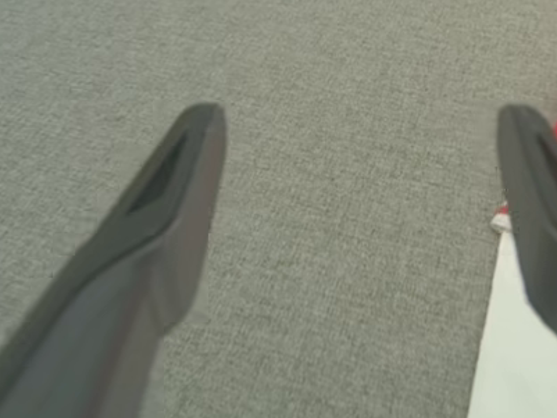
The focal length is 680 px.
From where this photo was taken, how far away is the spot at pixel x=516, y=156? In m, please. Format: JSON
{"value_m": 0.092}
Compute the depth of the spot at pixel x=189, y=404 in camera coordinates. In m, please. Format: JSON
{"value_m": 0.197}
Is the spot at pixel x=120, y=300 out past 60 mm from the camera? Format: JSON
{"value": true}
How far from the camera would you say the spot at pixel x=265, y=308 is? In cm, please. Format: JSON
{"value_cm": 21.0}
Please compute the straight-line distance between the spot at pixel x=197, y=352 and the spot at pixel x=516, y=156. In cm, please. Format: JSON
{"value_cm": 13.4}
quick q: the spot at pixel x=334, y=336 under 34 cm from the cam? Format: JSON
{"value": true}
